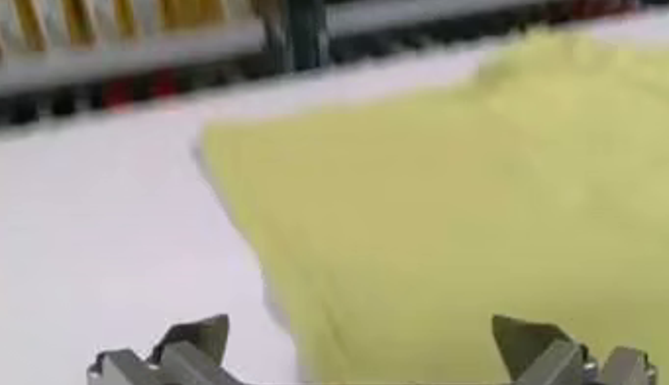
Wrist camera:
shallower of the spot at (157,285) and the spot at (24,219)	The spot at (157,285)
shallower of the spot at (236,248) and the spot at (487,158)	The spot at (236,248)
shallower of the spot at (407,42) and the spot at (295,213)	The spot at (295,213)
